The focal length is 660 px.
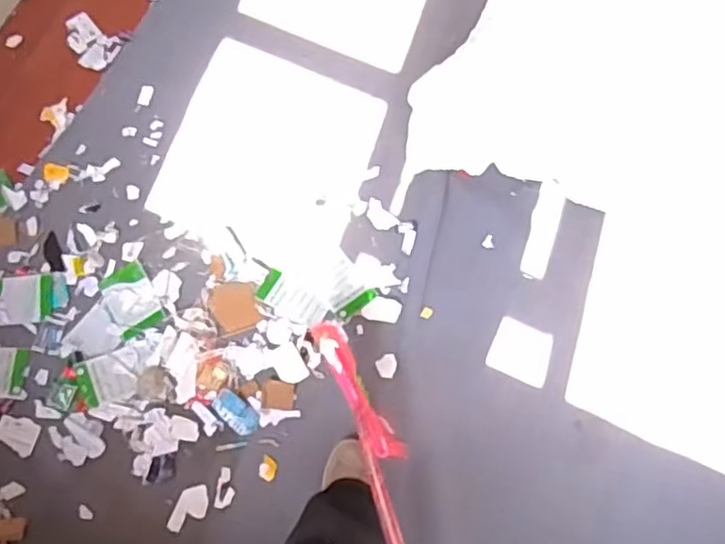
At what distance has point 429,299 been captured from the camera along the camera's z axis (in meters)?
1.650

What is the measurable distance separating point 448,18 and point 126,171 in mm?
993

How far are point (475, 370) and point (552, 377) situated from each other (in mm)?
187

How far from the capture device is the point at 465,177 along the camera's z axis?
1.737 meters

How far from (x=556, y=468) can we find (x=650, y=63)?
0.973 m

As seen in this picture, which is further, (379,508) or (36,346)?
(36,346)

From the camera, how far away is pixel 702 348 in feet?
5.329

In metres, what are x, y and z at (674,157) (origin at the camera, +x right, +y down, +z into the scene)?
(0.758, -0.277, 1.621)

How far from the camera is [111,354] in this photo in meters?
1.577

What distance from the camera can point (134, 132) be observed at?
1.789 meters

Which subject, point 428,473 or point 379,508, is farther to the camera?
point 428,473

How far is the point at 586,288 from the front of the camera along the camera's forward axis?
65.22 inches

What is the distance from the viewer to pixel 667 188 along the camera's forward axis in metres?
1.644

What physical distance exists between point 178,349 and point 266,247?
1.075 feet

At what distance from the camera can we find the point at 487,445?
1.537 metres

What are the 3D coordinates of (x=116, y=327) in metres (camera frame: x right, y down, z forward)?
(-0.599, 0.135, 1.611)

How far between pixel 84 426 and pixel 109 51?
1.034m

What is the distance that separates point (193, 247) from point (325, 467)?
0.634 meters

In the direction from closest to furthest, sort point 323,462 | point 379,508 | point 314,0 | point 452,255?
point 379,508, point 323,462, point 452,255, point 314,0

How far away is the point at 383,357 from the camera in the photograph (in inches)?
62.72

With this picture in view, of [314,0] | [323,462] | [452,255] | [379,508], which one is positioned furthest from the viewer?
[314,0]

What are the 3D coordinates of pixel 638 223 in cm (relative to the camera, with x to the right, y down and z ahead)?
(69.9, -12.1, 168.4)

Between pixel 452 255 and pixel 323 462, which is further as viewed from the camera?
pixel 452 255
